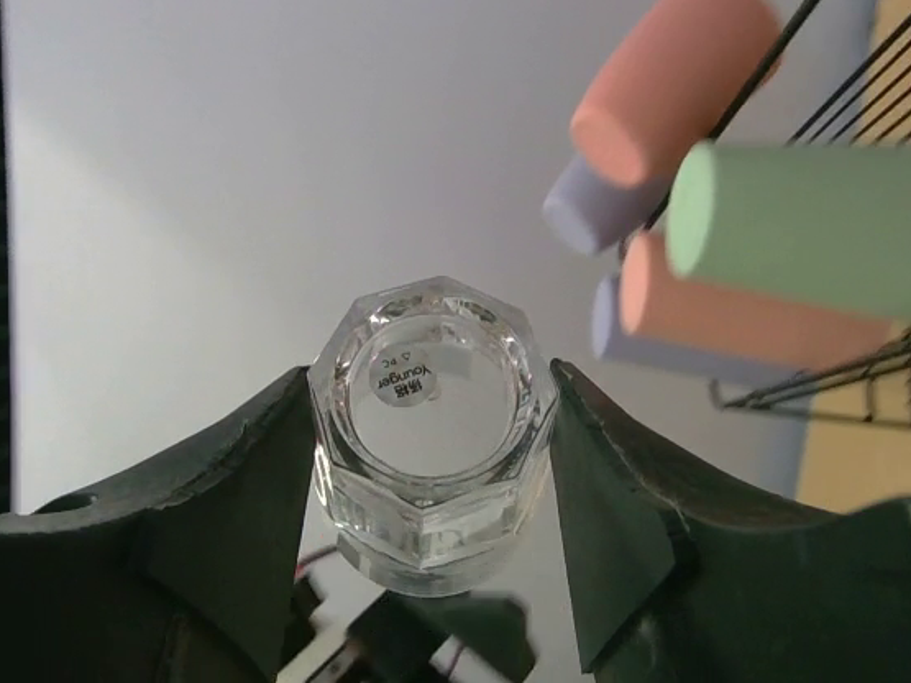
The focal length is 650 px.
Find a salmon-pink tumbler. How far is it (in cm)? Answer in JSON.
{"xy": [690, 55], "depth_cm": 31.5}
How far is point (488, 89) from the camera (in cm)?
68.0
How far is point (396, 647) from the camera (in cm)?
38.2
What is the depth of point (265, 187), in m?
0.703
